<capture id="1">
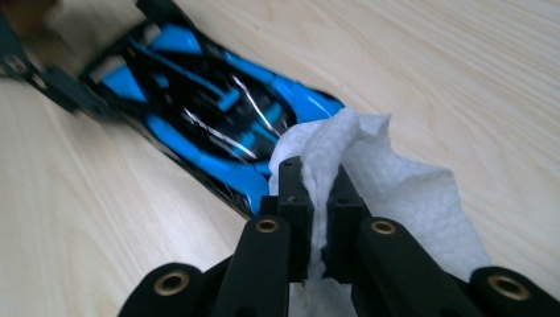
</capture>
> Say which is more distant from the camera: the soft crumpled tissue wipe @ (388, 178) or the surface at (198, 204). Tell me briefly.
The surface at (198, 204).
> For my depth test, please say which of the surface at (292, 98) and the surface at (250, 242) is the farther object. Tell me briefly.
the surface at (292, 98)
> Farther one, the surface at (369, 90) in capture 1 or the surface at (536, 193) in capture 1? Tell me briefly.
The surface at (369, 90) in capture 1 is further.
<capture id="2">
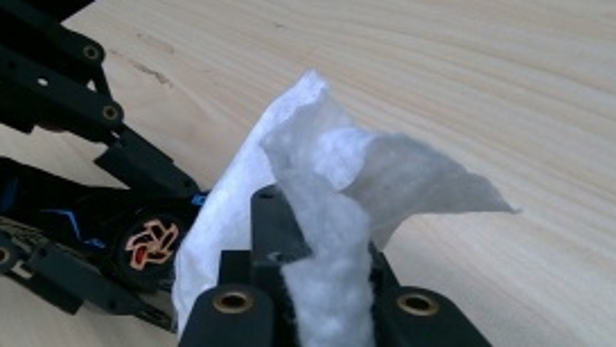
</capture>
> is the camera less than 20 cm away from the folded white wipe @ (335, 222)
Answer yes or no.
Yes
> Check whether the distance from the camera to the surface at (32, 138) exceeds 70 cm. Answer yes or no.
No
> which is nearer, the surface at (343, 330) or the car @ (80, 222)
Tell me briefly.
The surface at (343, 330) is nearer the lens.
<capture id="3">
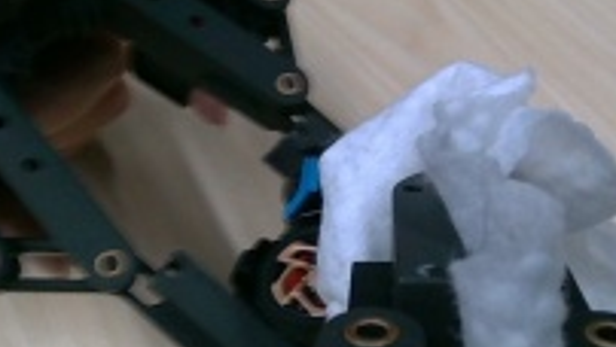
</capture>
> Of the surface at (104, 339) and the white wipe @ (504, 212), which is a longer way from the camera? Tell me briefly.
The surface at (104, 339), it's more distant.
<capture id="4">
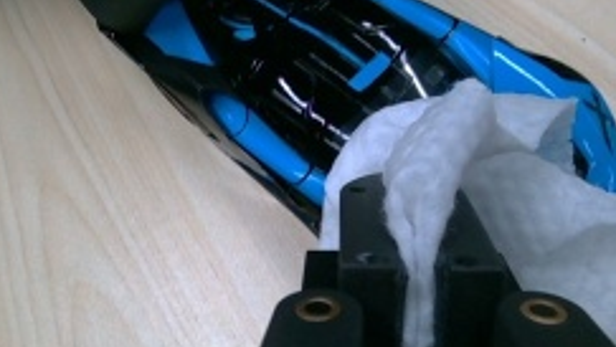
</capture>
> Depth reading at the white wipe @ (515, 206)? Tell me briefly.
9.4 cm, roughly.
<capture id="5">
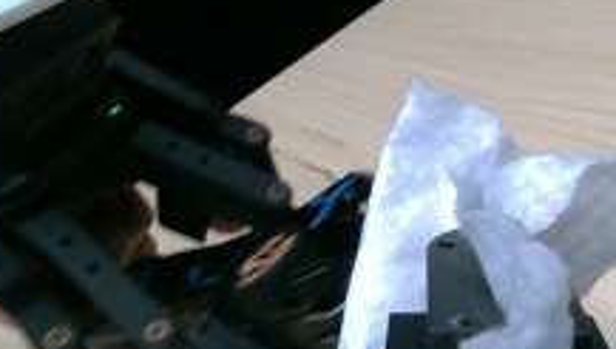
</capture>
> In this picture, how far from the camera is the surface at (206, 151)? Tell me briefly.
About 19.4 cm.
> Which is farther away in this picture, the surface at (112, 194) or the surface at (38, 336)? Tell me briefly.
Looks like the surface at (112, 194).
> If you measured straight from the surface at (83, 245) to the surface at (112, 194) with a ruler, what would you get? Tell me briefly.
Around 4.4 cm, point to point.
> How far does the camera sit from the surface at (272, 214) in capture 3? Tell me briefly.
I'd say 20.9 cm.
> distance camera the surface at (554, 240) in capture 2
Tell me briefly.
Looks like 18.1 cm.
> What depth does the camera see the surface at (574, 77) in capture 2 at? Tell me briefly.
23.4 cm, roughly.
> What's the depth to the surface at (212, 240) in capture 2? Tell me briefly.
Approximately 10.5 cm.
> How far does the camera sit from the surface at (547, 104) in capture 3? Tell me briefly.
Somewhere near 21.6 cm.
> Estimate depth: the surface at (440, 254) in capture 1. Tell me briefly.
That's 9.2 cm.
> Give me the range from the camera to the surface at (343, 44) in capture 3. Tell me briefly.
I'd say 25.0 cm.
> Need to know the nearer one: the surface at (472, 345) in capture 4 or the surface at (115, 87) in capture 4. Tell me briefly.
The surface at (472, 345) in capture 4 is nearer the lens.
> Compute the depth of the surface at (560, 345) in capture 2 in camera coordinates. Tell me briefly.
Its depth is about 15.7 cm.
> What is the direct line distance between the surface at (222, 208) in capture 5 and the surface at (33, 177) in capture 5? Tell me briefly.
That's roughly 5.1 cm.
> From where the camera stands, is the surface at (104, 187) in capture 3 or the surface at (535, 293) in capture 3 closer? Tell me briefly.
Looks like the surface at (535, 293) in capture 3.
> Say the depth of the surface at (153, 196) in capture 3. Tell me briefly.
Close to 22.2 cm.
